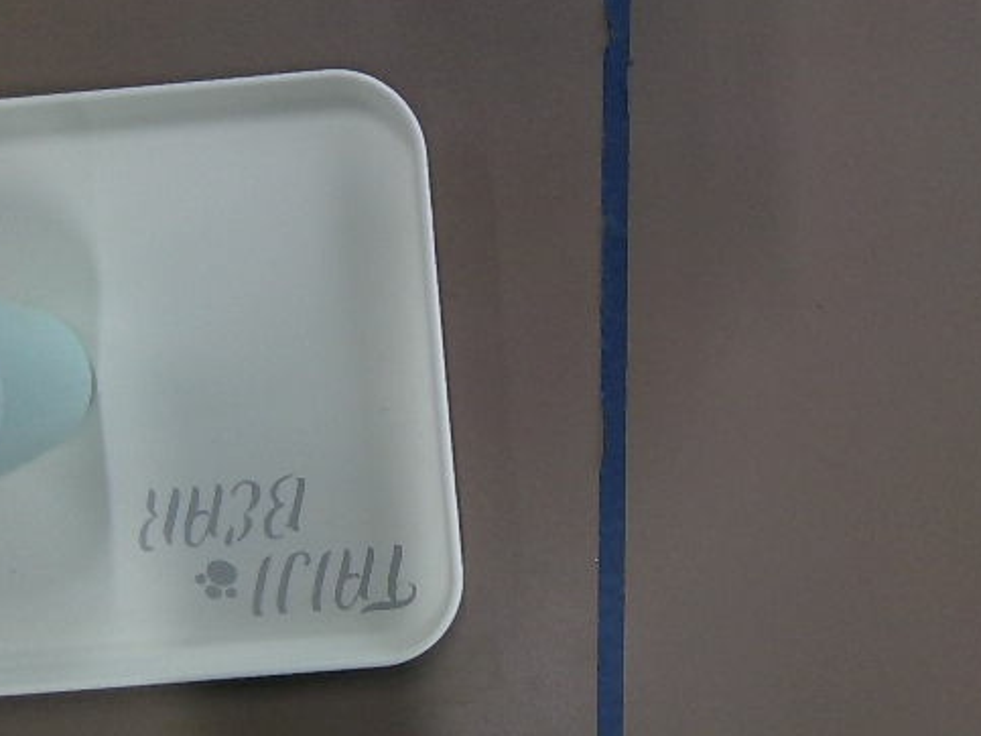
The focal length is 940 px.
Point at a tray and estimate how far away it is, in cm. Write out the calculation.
Position in the image: (246, 515)
Endpoints: (125, 90), (169, 680)
Size in pixels = √((169 − 125)² + (680 − 90)²) = 592 px
Actual size ≈ 22.4 cm
Depth = focal length × actual size ÷ size in pixels = 940 × 22.4 ÷ 592 = 35.6 cm
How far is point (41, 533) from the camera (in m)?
0.362
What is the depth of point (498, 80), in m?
0.355
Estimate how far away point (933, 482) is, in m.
0.362
